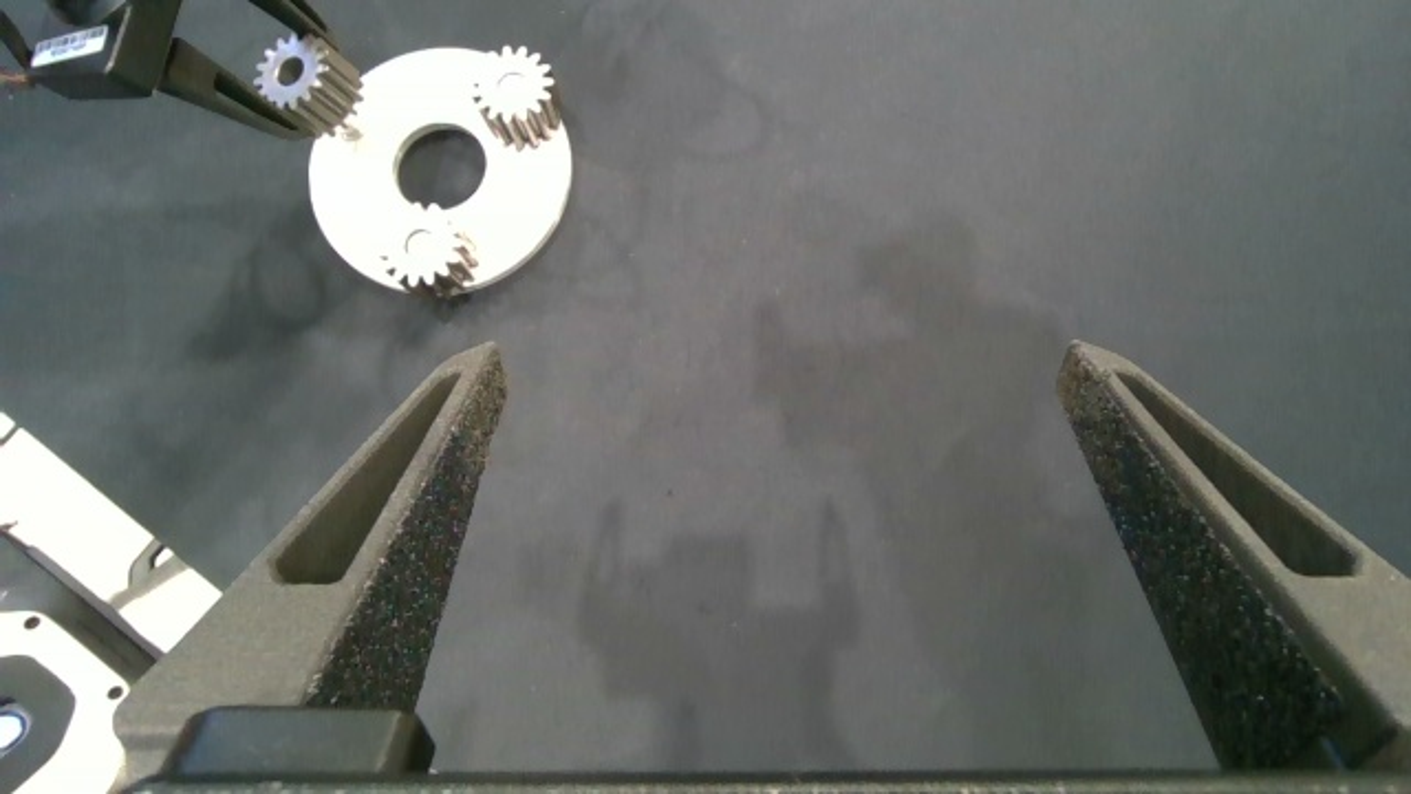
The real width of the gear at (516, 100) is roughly 4 cm.
